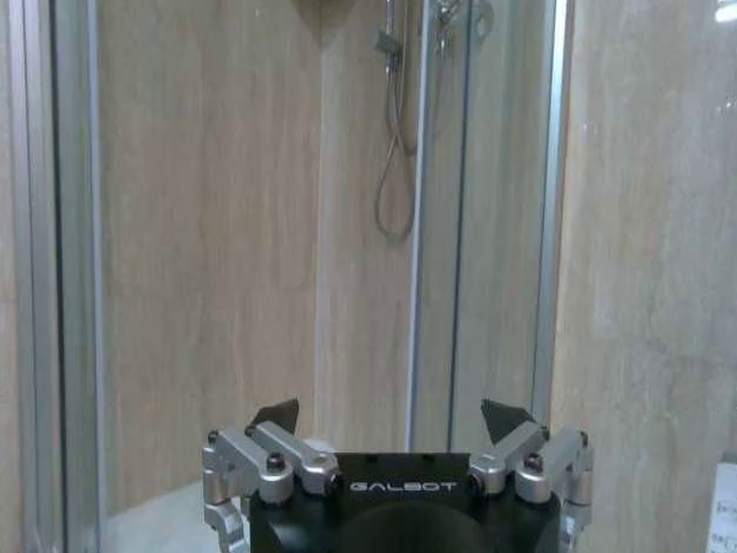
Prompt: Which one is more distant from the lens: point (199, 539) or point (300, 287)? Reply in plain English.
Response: Depth comparison of point (199, 539) and point (300, 287): the farther is point (300, 287).

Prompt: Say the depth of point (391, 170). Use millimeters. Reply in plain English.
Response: From where the picture was taken, point (391, 170) is about 1200 mm away.

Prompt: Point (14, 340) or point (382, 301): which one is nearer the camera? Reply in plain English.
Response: Between point (382, 301) and point (14, 340), the nearer to the camera turns out to be point (14, 340).

